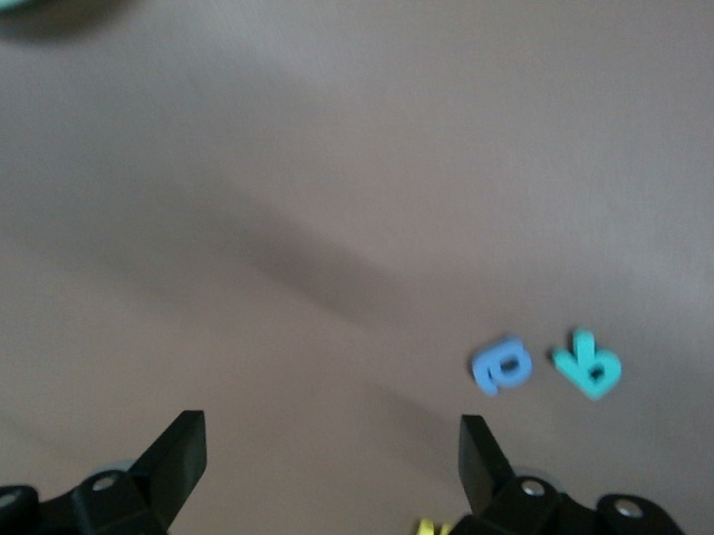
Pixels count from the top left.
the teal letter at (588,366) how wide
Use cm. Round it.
3 centimetres

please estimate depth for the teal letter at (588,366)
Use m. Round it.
0.24 metres.

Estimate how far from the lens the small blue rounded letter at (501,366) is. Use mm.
Looks like 251 millimetres.

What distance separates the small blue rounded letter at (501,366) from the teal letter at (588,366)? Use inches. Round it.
I'd say 2 inches.

